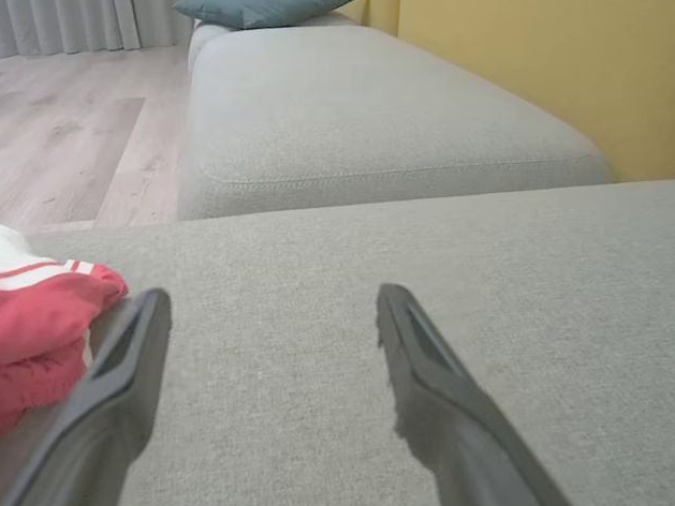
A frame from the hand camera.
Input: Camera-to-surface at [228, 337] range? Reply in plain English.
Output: It's 0.3 metres away.
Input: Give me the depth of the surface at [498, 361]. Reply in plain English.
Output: Close to 0.3 metres.
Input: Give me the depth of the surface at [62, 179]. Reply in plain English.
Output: About 1.5 metres.
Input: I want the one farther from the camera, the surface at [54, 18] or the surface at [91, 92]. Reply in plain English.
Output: The surface at [54, 18] is the more distant one.
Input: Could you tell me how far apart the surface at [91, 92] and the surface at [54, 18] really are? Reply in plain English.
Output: 1.4 metres or so.
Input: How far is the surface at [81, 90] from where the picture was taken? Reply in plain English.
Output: That's 2.4 metres.
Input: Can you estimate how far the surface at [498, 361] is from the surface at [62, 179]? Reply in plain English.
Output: Somewhere around 1.5 metres.
